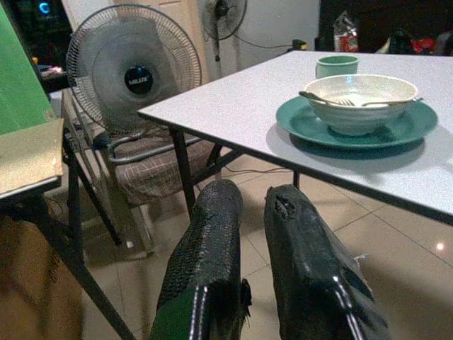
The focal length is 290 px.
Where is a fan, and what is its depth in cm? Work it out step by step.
Pixel: (131, 59)
Opposite edges: (85, 112), (172, 19)
Size in the image = √((172 − 85)² + (112 − 19)²) = 127 px
Real size ≈ 43.6 cm
Distance = focal length × real size / size in the image = 290 × 43.6 / 127 = 99.6 cm
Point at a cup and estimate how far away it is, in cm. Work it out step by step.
Pixel: (334, 65)
Opposite edges: (316, 68), (357, 62)
Size in the image = √((357 − 316)² + (68 − 62)²) = 41 px
Real size ≈ 7.5 cm
Distance = focal length × real size / size in the image = 290 × 7.5 / 41 = 53.0 cm
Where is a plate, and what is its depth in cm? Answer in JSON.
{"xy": [296, 117], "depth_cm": 48.9}
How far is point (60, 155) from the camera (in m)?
0.56
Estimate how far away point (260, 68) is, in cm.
87.9
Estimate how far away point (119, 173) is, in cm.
100.2
